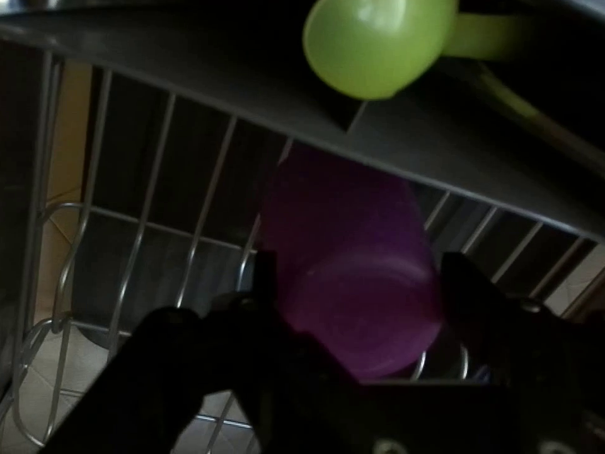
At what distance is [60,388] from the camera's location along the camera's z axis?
0.32 metres

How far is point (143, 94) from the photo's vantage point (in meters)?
0.22

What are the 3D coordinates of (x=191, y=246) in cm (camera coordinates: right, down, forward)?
(-6.5, 1.2, 26.6)

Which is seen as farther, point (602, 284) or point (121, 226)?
point (602, 284)

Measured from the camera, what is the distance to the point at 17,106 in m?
0.16

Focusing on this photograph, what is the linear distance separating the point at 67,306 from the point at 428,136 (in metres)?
0.24

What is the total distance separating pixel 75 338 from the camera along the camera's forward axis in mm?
299

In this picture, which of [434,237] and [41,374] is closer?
[434,237]

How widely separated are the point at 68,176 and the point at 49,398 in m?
0.18

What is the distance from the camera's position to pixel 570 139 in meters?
0.15

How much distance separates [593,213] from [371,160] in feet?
0.27

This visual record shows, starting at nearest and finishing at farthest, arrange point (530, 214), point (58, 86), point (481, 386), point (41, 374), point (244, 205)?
1. point (481, 386)
2. point (530, 214)
3. point (58, 86)
4. point (244, 205)
5. point (41, 374)

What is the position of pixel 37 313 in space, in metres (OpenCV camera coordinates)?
(-0.168, 0.055, 0.283)

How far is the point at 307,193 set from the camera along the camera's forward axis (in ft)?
0.57

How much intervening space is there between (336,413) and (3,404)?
0.25 m

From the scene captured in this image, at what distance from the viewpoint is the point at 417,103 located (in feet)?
0.55

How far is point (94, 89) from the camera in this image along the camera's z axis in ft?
0.71

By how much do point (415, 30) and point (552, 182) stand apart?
84 mm

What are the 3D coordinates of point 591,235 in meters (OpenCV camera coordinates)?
(0.089, 0.003, 0.150)

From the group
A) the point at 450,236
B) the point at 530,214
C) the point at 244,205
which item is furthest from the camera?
the point at 450,236

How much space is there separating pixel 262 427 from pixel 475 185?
9.1 centimetres

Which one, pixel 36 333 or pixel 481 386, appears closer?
pixel 481 386

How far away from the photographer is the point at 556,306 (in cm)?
30.9
